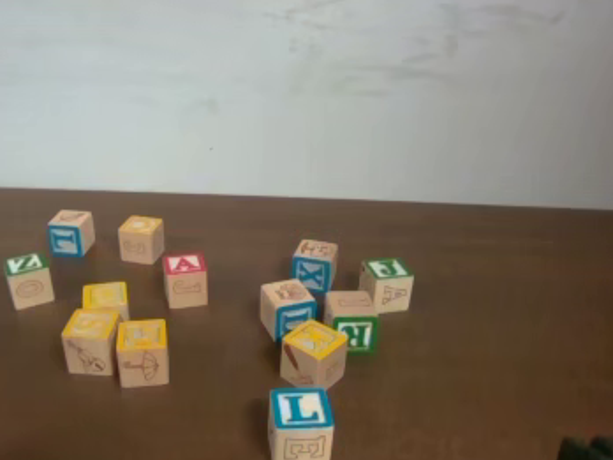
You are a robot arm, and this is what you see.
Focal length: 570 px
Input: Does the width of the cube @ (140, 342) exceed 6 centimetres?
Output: No
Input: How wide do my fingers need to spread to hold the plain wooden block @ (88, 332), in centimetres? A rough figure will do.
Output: Roughly 3 centimetres
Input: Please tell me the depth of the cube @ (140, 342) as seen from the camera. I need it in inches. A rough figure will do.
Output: Roughly 14 inches
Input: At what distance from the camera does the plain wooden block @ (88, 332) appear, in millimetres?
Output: Roughly 365 millimetres
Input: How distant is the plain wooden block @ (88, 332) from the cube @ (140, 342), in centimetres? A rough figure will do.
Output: Roughly 4 centimetres
